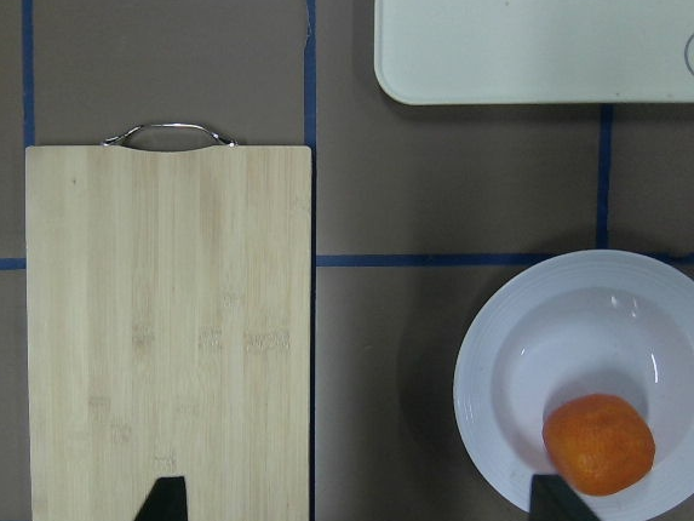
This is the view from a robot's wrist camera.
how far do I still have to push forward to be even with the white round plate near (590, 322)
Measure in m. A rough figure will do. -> Still 0.30 m.
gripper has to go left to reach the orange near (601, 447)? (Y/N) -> N
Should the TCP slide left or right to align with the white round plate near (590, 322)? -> It's right for the white round plate near (590, 322).
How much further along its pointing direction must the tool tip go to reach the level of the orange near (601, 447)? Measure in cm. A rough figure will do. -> Something like 23 cm.
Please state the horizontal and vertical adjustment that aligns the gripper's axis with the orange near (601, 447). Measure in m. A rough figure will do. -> It's 0.20 m to the right and 0.08 m down.
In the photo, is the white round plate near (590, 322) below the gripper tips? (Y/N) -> N.
